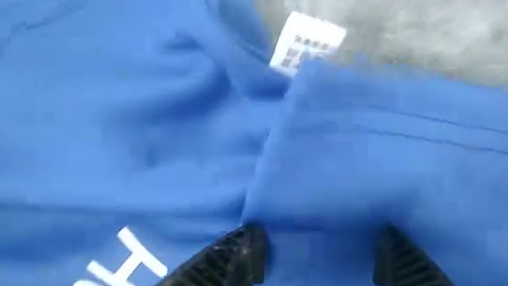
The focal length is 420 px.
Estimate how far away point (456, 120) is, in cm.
11.8
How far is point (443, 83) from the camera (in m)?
0.12
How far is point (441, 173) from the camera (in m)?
0.12
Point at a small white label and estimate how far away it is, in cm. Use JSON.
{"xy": [308, 41], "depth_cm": 11.7}
